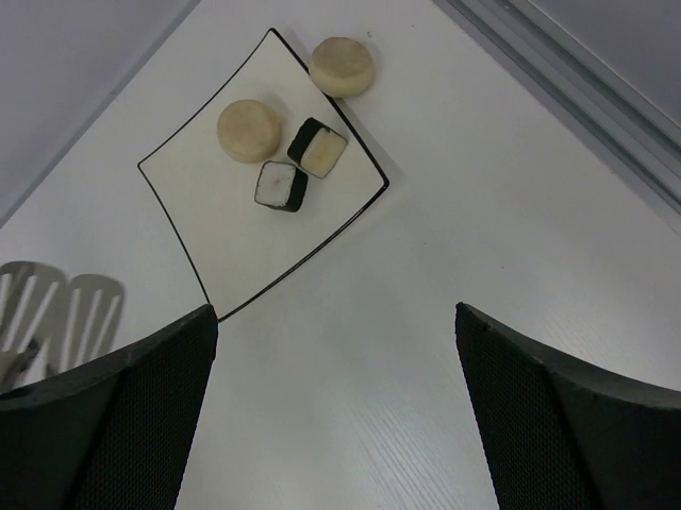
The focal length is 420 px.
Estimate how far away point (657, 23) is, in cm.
27.9
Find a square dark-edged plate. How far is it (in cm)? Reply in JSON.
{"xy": [242, 244], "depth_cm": 42.2}
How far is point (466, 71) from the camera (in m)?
0.36
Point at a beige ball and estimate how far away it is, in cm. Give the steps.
Position in the image: (249, 126)
Endpoints: (217, 131), (280, 131)
Span in the image = 280 − 217 = 63 px
True span ≈ 5.9 cm
Depth = focal length × true span ÷ span in the image = 420 × 5.9 ÷ 63 = 39.3 cm
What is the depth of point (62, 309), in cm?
52.3
